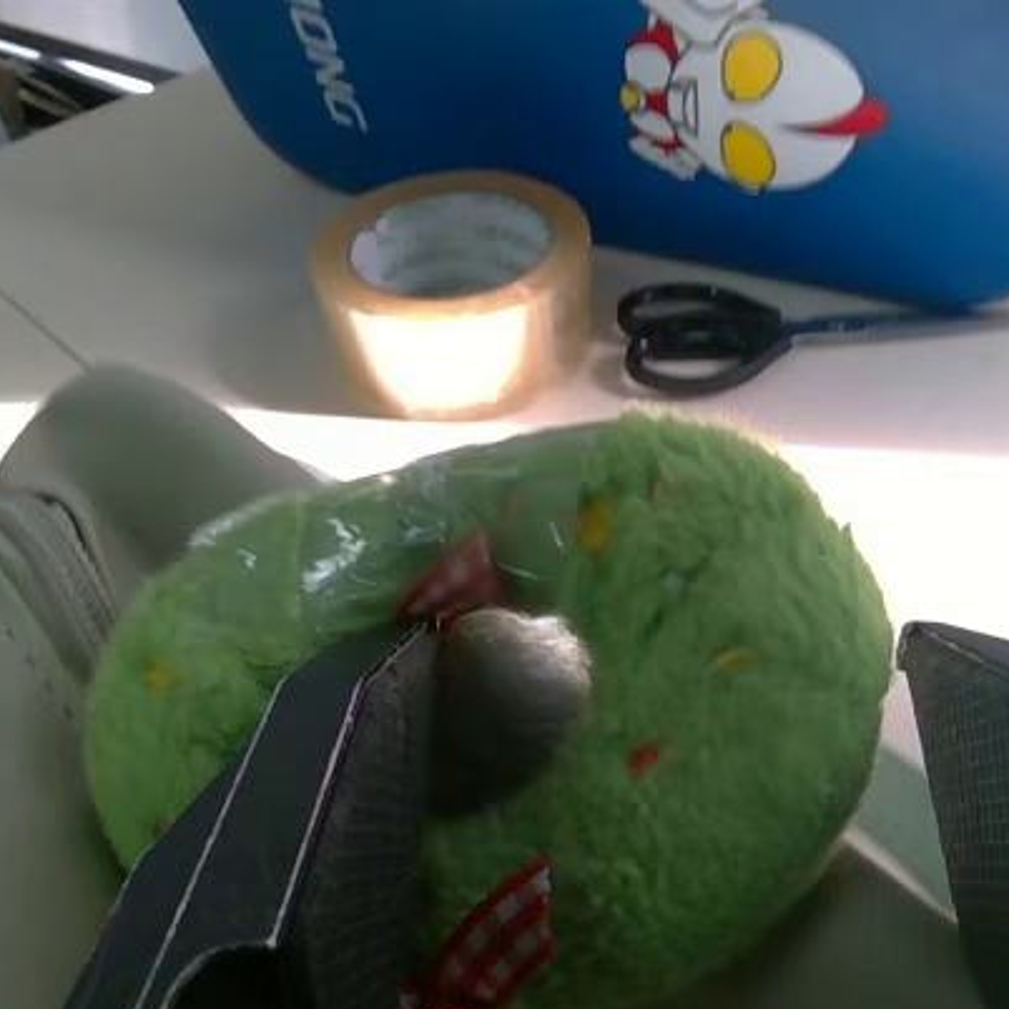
gripper aperture needed for the tape roll?
A) 18.7 cm B) 36.9 cm C) 9.4 cm
Answer: C
how far away is the green plush keychain from the camera in this shot
A) 5.7 cm B) 9.2 cm C) 3.5 cm
Answer: B
Report the depth value at the tape roll.
A) 38.9 cm B) 77.3 cm C) 54.9 cm
Answer: A
